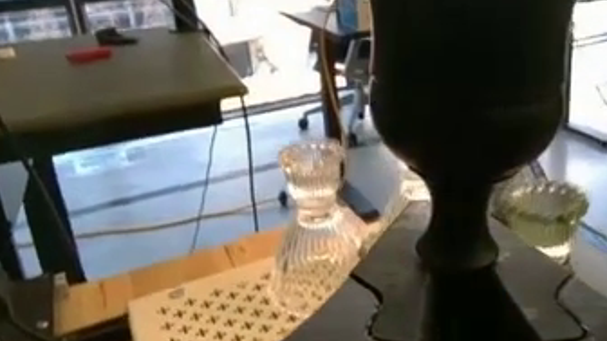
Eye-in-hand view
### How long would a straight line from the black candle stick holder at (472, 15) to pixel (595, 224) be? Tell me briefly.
About 2383 mm, straight-line.

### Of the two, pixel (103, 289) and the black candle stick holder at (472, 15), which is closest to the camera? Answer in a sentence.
The black candle stick holder at (472, 15) is in front.

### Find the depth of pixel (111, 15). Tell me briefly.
About 3447 mm from the camera.

